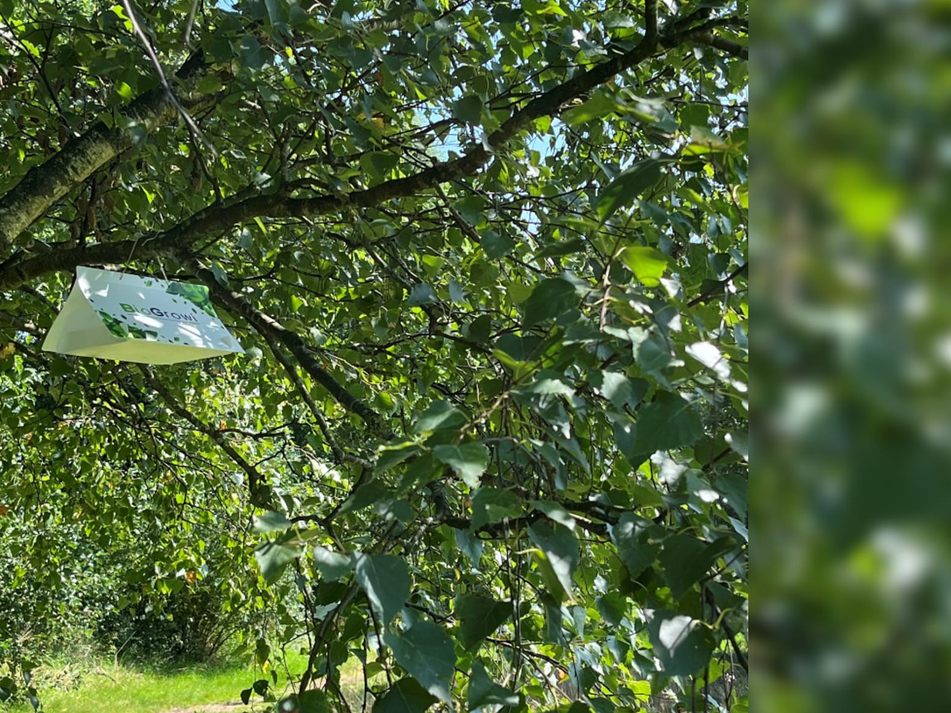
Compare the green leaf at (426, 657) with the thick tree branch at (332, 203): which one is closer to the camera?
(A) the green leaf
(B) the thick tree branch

A

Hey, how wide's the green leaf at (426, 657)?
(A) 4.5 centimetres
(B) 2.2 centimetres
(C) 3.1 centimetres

A

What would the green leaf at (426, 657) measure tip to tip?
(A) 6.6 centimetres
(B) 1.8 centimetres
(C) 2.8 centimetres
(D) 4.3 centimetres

A

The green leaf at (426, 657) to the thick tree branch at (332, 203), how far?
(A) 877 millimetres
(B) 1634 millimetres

A

